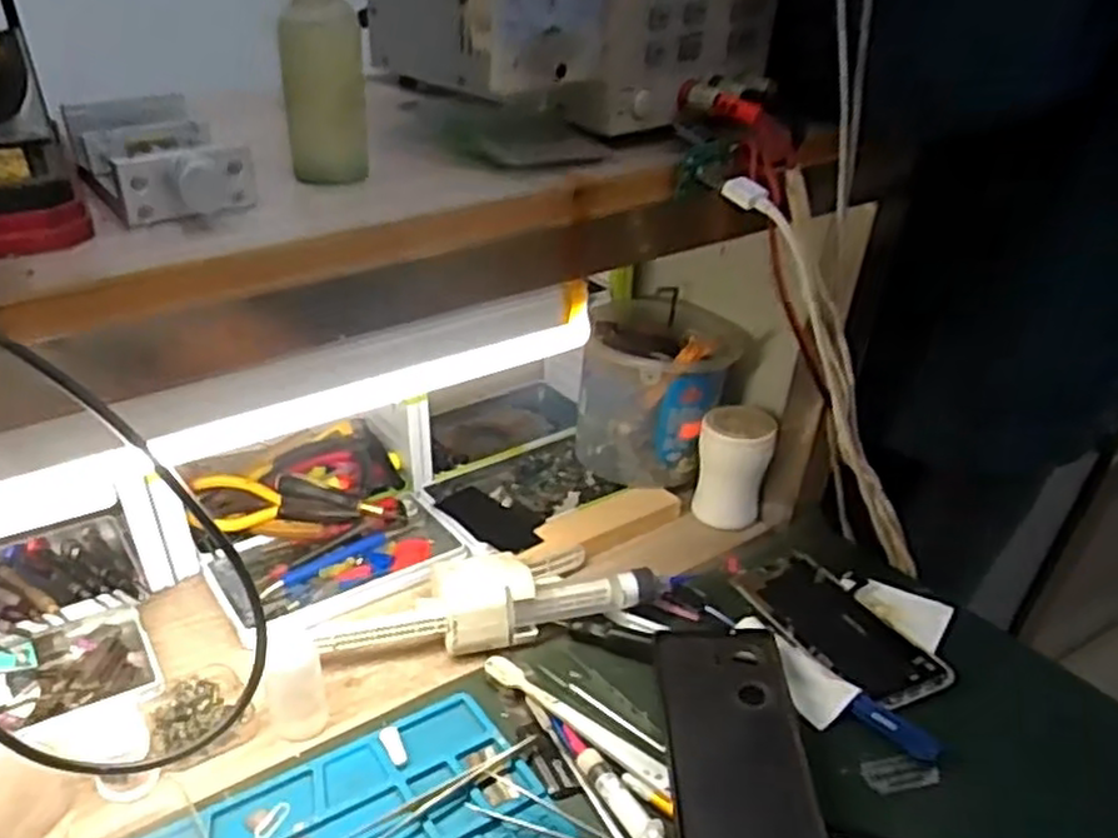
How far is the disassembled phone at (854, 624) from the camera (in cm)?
58.0
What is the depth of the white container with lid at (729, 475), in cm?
66.6
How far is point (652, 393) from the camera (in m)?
0.648
